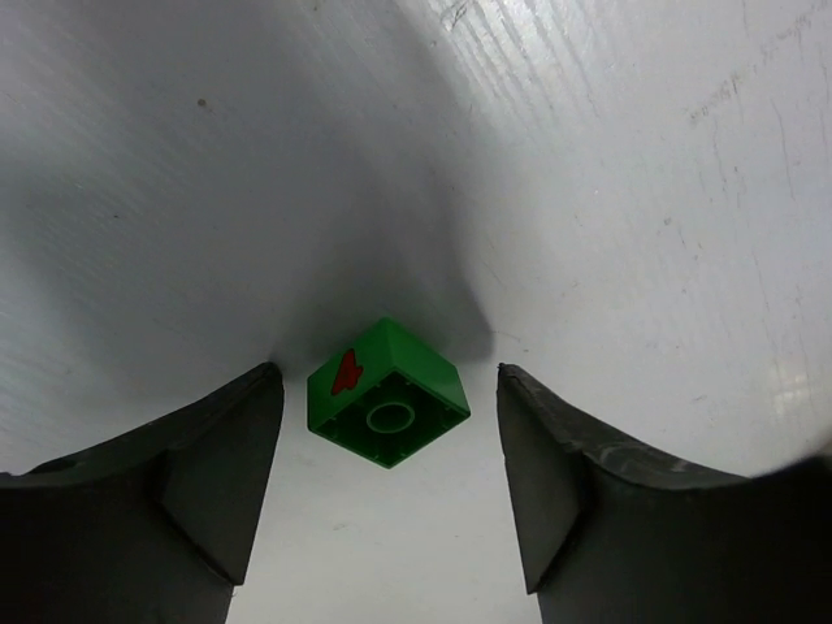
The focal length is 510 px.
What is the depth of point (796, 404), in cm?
20.6
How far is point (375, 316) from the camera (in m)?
0.142
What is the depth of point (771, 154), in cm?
12.7
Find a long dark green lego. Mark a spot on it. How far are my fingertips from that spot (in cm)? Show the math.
Where the fingertips would meet: at (387, 374), depth ≈ 14.9 cm
Long dark green lego: at (388, 395), depth ≈ 13.3 cm
Ahead = object depth - fingertip depth = 13.3 - 14.9 = -1.6 cm
Right of the fingertips ≈ 0.1 cm
Down from the fingertips ≈ 0.4 cm
Straight-line distance = √(ahead² + right² + down²) = √((-1.6)² + 0.1² + 0.4²) = 1.7 cm
